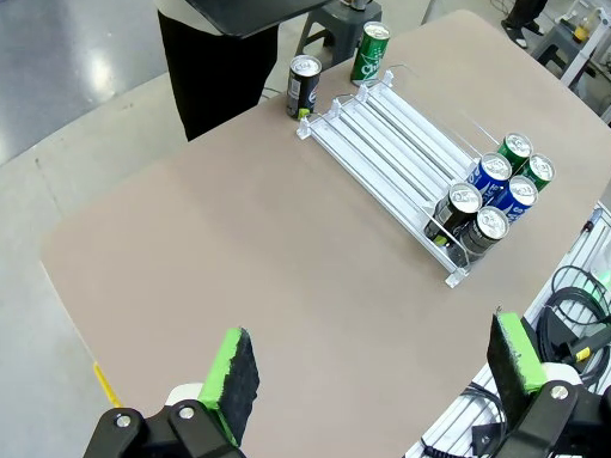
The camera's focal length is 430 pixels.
A grasp on the blue can at column 490, row 175 requires a jaw opening of about 6.1 cm.
